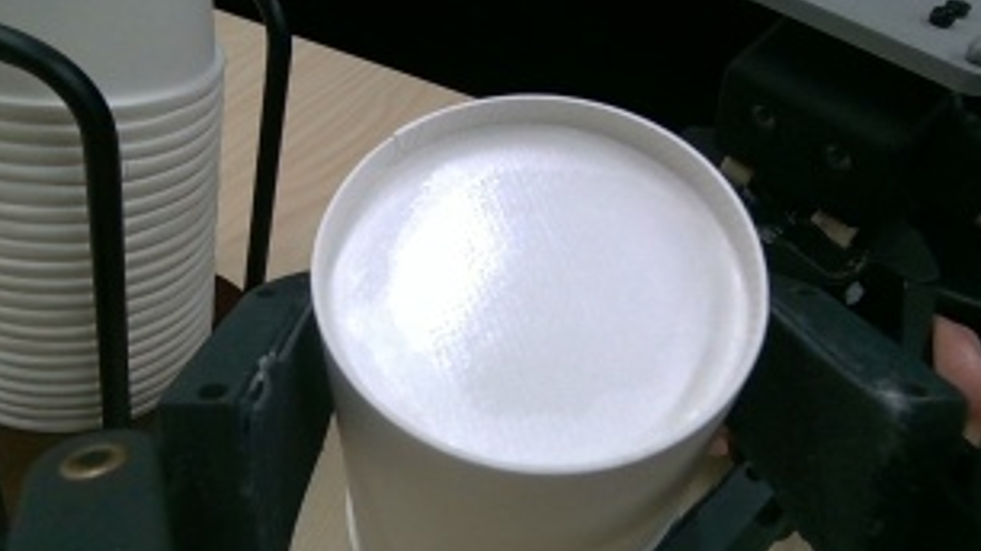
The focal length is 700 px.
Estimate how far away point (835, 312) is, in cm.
8.3
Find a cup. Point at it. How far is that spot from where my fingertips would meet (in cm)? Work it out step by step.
Where the fingertips would meet: at (526, 316), depth ~ 11.2 cm
Cup: at (540, 283), depth ~ 8.2 cm
Ahead = object depth - fingertip depth = 8.2 - 11.2 = -3.0 cm
Right of the fingertips ~ -0.1 cm
Down from the fingertips ~ -0.6 cm
Total distance = sqrt(ahead**2 + right**2 + down**2) = sqrt((-3.0)**2 + (-0.1)**2 + (-0.6)**2) = 3.1 cm
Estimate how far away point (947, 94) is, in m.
0.151
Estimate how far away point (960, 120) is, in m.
0.161
